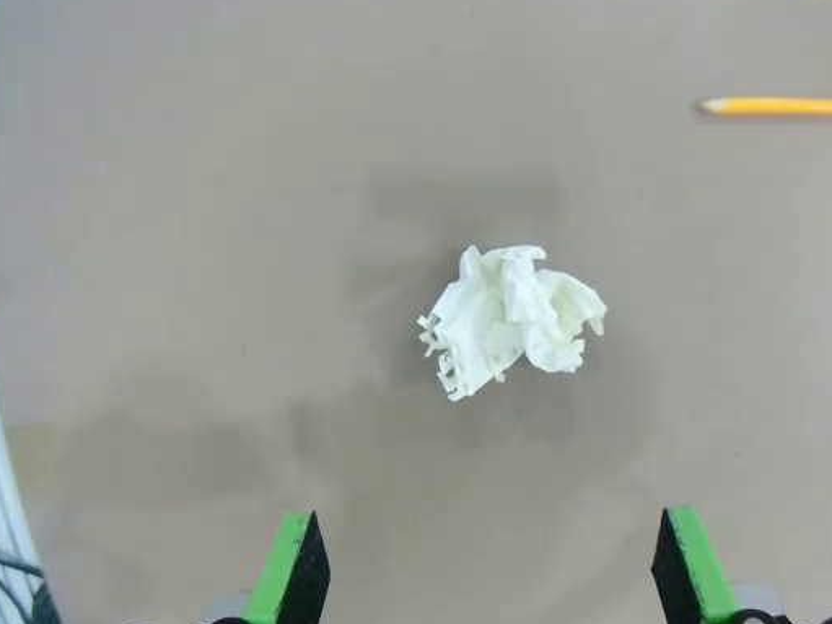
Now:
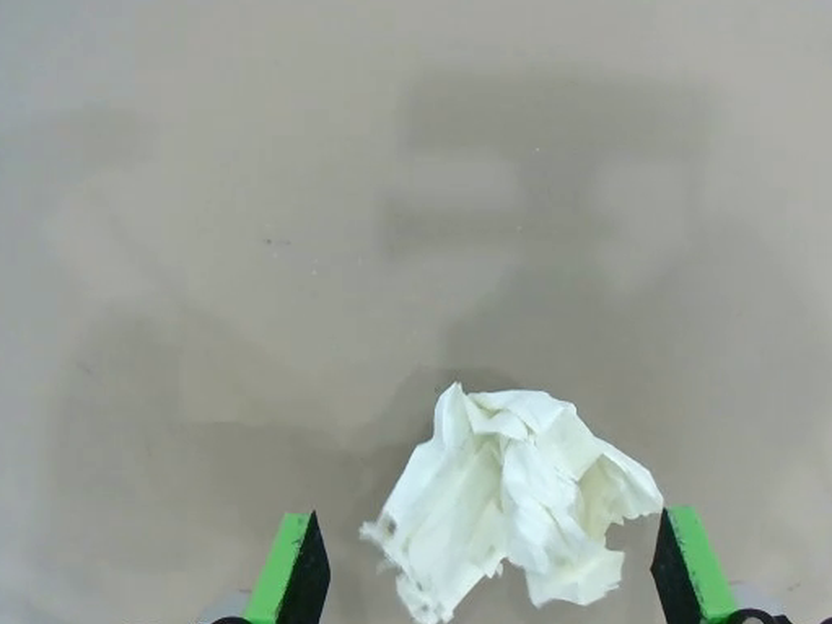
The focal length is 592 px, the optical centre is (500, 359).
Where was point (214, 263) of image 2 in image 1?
[295, 205]
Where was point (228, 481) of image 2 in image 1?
[309, 359]
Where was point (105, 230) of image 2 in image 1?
[207, 195]
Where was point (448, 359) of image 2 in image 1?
[457, 244]
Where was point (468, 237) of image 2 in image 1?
[460, 168]
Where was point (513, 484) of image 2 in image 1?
[513, 292]
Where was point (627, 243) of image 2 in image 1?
[555, 161]
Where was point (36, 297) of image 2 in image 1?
[145, 252]
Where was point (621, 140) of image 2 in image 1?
[542, 104]
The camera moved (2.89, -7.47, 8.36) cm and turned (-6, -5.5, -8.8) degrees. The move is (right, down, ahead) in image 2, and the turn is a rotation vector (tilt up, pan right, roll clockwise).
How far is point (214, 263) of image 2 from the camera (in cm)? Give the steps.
Match in image 1: (295, 205)
Lens distortion: too large to triangulate
Depth by eye ≈ 15.2 cm
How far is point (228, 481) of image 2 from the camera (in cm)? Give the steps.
Match in image 1: (309, 359)
Lens distortion: too large to triangulate
Depth by eye ≈ 16.8 cm
